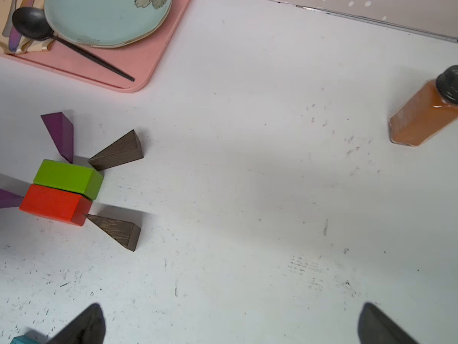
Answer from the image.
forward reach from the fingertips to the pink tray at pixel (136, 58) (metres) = 0.365
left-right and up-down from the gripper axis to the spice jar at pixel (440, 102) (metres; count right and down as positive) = (+0.236, -0.023)
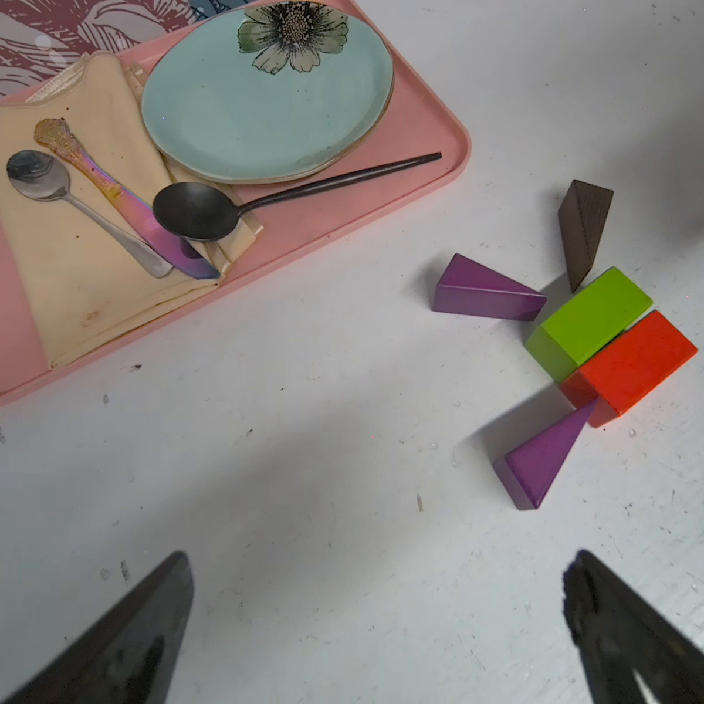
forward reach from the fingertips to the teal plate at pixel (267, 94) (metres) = 0.320
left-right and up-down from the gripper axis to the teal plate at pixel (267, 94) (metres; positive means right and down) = (-0.090, -0.113)
